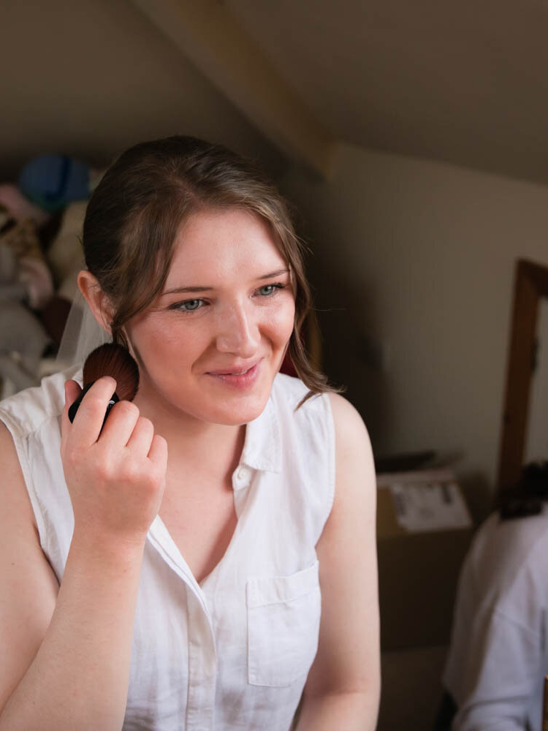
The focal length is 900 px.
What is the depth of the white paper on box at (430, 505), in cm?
262.3
